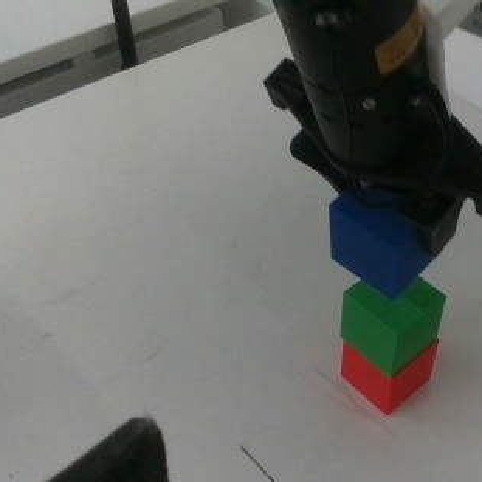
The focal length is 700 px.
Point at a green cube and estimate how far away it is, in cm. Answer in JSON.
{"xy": [389, 326], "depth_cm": 45.8}
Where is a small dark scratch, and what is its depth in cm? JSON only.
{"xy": [241, 447], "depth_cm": 50.6}
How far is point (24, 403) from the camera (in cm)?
52.2
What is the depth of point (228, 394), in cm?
53.3
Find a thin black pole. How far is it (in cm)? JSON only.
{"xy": [123, 33], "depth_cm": 84.9}
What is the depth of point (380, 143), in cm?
31.5
